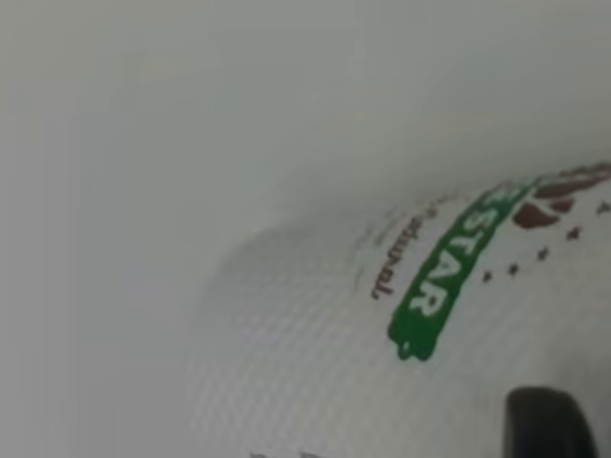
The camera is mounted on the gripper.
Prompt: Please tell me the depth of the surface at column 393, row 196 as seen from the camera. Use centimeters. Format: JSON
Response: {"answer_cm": 25.3}

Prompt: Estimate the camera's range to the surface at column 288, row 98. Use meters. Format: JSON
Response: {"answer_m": 0.268}

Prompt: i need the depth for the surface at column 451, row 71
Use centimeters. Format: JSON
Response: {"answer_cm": 24.4}

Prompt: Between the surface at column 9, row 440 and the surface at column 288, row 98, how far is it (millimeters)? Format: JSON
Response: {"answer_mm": 132}

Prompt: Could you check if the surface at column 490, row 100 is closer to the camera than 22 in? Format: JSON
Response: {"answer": true}

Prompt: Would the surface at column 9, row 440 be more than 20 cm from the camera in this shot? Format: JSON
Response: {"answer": true}

